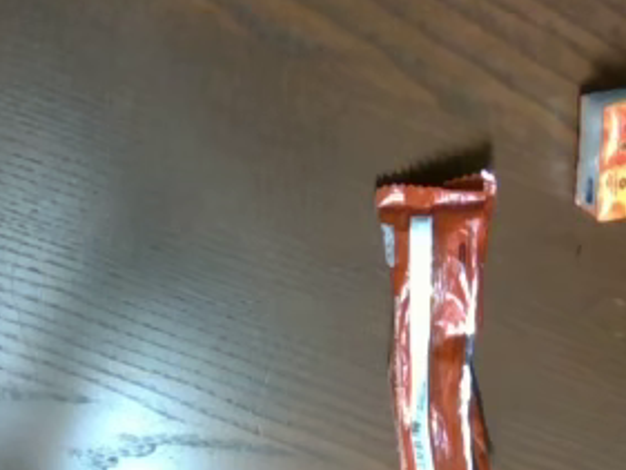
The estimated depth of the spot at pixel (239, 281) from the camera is 33 cm.
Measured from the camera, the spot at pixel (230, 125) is 31 cm away.
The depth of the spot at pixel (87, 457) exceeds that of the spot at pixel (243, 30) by 5 cm.
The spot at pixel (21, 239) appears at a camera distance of 31 cm.
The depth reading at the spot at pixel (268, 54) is 30 cm.
